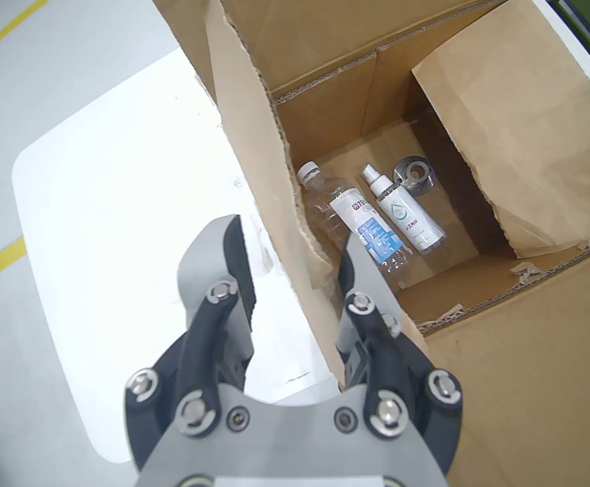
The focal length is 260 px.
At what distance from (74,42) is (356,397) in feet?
6.52

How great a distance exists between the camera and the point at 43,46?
4.047 ft

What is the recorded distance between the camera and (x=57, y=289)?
1.337 ft

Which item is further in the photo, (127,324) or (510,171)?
(127,324)

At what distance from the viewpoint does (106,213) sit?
410 mm

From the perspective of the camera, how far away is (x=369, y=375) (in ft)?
0.22

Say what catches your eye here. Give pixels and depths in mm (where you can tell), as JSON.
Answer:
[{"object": "clear water bottle", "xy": [358, 222]}, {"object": "metal flange", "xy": [413, 172], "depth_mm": 350}, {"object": "small spray bottle", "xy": [402, 209], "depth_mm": 311}]

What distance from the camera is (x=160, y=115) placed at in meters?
0.42

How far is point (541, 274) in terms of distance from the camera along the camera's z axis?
0.589 ft

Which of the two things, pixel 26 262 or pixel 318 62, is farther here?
pixel 26 262

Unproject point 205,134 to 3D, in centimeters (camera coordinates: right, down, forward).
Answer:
(-14.4, -17.6, 40.3)

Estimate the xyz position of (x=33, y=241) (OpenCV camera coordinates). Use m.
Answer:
(-0.467, -0.003, 0.423)

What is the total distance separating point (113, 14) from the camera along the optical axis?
1.20 m

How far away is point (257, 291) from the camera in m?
0.37

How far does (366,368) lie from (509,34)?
0.33 meters

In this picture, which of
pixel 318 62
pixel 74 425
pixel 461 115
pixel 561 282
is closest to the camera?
pixel 561 282

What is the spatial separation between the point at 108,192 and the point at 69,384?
324 mm

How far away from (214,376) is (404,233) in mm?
301
